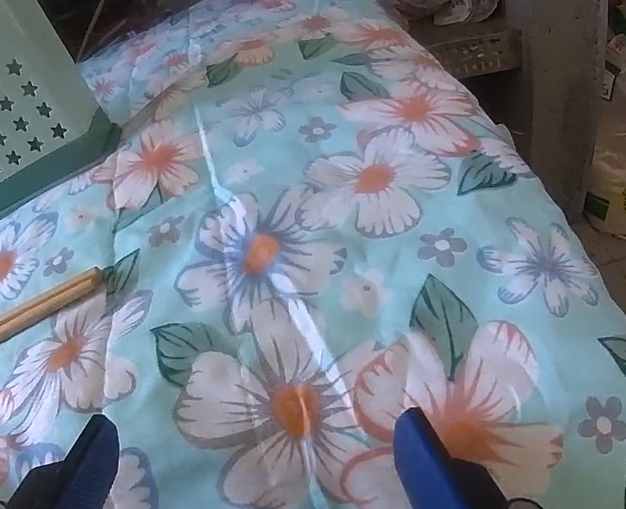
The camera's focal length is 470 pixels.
> Please tell me the depth of the surface at x=496, y=108 as seen from the camera.
62.3 cm
> How far away from the viewer does the surface at x=616, y=504 sit?
9.9 cm
> Estimate the camera's range to the surface at x=173, y=41.
36.7 cm
> How much distance separates the camera from the surface at x=615, y=407?
11.7 cm
> I'd like the distance from the camera to the surface at x=615, y=378.
12.2 cm
> distance from camera to the surface at x=427, y=467?
9.1 cm
